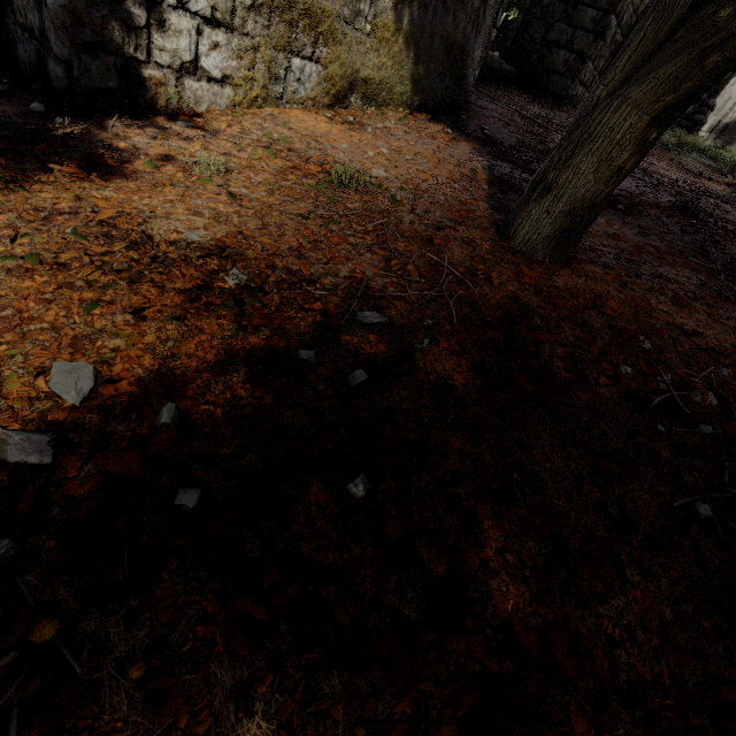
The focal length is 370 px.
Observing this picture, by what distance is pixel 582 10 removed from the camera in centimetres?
860

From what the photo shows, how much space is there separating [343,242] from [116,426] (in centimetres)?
147

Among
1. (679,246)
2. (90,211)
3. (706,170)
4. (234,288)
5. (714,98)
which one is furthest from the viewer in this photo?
(714,98)

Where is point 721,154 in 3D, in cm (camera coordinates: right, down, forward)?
(925, -558, 962)

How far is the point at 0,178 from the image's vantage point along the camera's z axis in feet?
5.92

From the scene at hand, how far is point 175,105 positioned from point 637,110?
3624 millimetres

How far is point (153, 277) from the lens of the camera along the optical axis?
1.61 m

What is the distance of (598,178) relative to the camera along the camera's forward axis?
233 cm

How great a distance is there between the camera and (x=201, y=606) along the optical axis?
2.95 ft

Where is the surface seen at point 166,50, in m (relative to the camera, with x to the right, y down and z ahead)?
(-1.67, -2.63, 3.05)

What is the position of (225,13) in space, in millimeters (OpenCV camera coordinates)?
(-1228, -3067, 3182)

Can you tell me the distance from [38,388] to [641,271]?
12.1 feet

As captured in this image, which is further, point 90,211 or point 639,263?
point 639,263

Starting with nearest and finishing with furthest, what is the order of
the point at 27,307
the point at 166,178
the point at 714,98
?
the point at 27,307 → the point at 166,178 → the point at 714,98

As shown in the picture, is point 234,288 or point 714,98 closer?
point 234,288

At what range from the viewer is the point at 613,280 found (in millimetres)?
2701

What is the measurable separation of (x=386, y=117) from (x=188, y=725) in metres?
5.91

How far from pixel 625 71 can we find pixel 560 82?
958 cm

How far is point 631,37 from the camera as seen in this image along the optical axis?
2135mm

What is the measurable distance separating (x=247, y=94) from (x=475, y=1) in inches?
152

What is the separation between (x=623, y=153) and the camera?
87.9 inches

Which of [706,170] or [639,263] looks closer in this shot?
[639,263]

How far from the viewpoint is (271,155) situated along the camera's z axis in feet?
9.72
